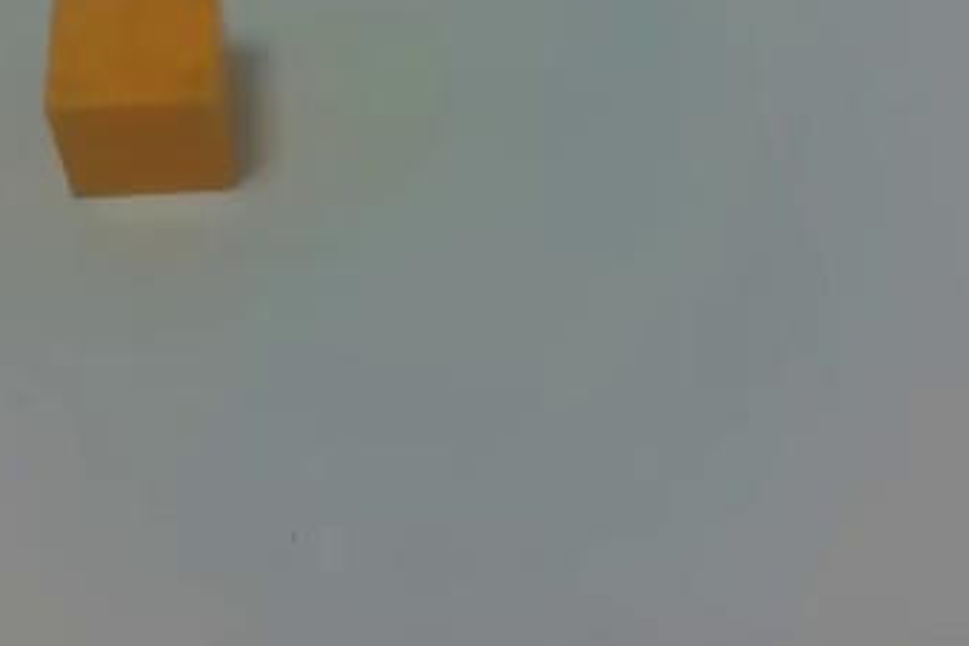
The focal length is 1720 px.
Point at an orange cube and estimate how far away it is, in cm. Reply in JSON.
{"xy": [138, 84], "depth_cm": 37.7}
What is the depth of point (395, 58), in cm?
43.1
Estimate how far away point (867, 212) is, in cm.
39.9
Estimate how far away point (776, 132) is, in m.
0.414
